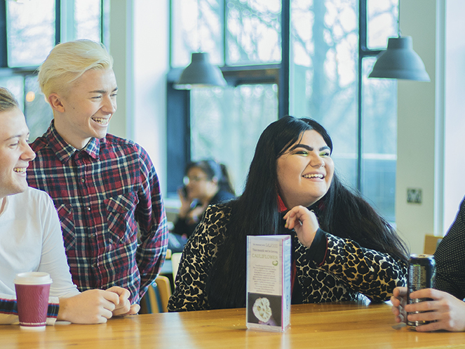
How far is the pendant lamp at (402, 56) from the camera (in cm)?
475.8
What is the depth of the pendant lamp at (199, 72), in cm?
636.7
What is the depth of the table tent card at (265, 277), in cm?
195.8
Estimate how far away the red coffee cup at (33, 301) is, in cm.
192.0
